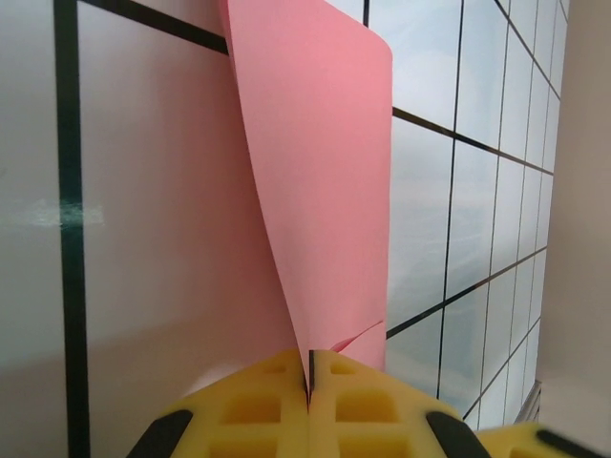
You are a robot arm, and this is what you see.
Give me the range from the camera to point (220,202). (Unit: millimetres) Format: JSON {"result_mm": 97}
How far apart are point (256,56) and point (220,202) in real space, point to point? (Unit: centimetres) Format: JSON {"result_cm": 4.0}
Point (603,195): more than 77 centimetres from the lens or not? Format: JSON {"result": false}
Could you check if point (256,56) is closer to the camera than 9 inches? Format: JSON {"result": true}
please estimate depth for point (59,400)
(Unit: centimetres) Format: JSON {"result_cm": 7.2}
